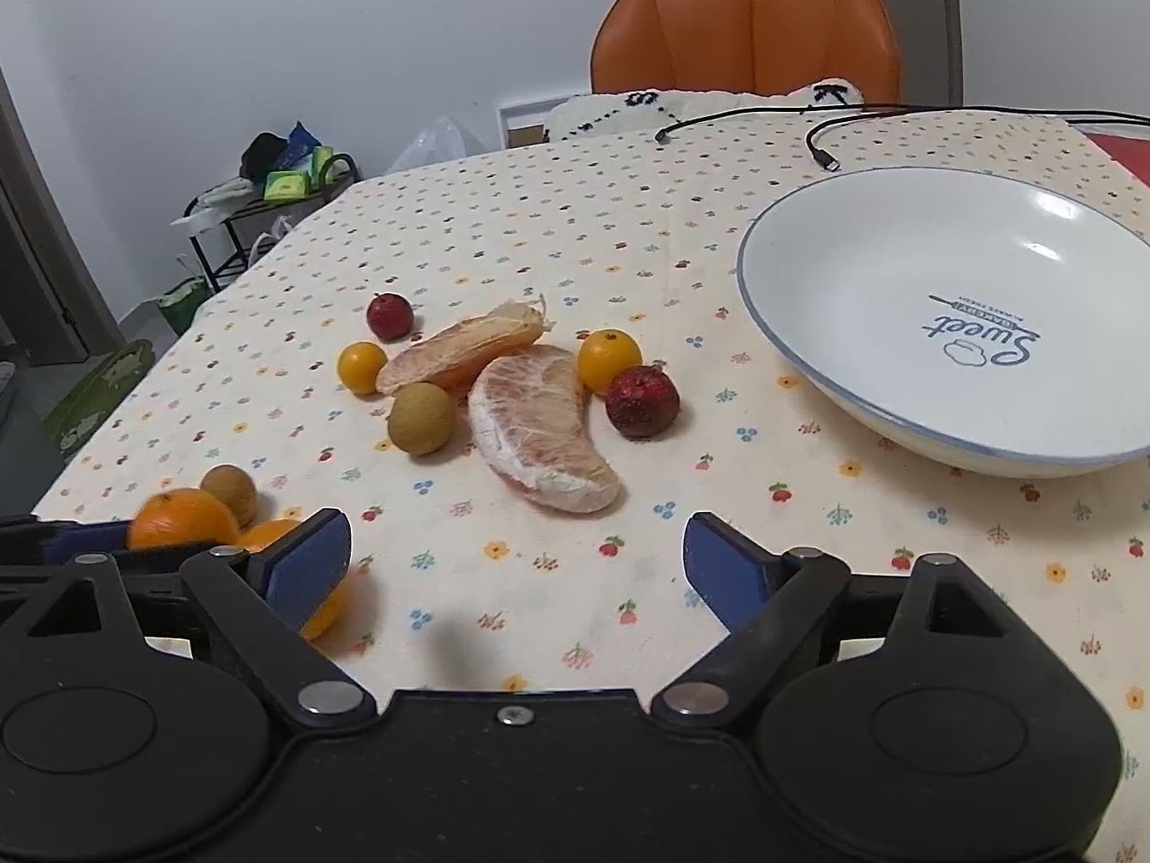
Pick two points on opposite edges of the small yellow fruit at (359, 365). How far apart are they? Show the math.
Physical size ≈ 2.4 cm
Endpoints: (351, 391), (368, 342)
Size in the image = √((368 - 351)² + (391 - 342)²) = 52 px
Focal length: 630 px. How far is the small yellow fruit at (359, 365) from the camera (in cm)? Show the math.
Depth = focal length · physical size / size in the image = 630 · 2.4 / 52 = 29.1 cm
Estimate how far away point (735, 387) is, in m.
0.232
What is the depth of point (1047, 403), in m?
0.168
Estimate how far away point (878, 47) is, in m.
0.638
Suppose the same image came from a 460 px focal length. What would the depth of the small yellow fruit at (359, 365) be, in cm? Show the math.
Depth = focal length · physical size / size in the image = 460 · 2.4 / 52 = 21.2 cm
